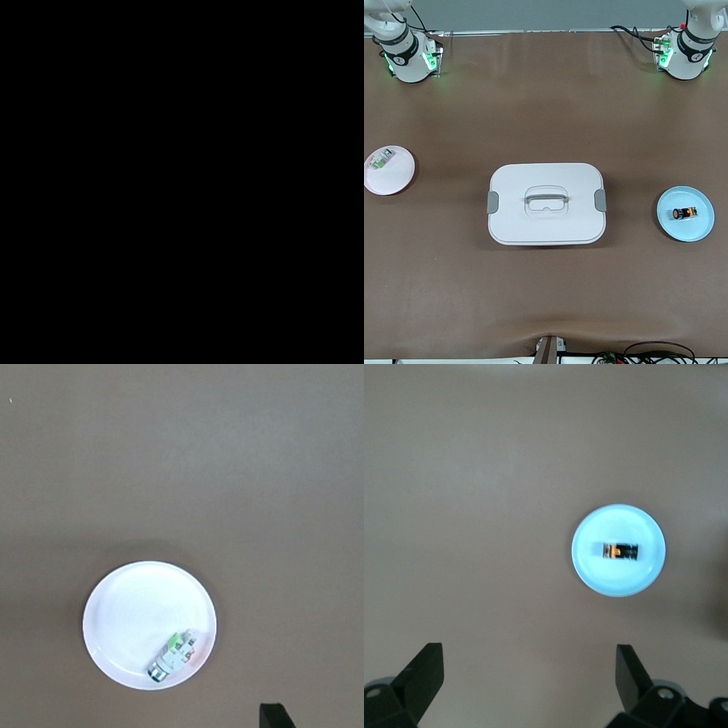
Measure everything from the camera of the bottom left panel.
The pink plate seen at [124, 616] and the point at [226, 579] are 6 inches apart.
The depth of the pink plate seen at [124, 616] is 25 inches.
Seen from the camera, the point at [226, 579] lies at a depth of 25 inches.
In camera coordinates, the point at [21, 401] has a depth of 23 inches.
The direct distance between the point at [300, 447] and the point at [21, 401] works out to 15 inches.
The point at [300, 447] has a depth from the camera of 25 inches.
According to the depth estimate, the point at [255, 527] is 25 inches from the camera.
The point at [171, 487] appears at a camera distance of 24 inches.
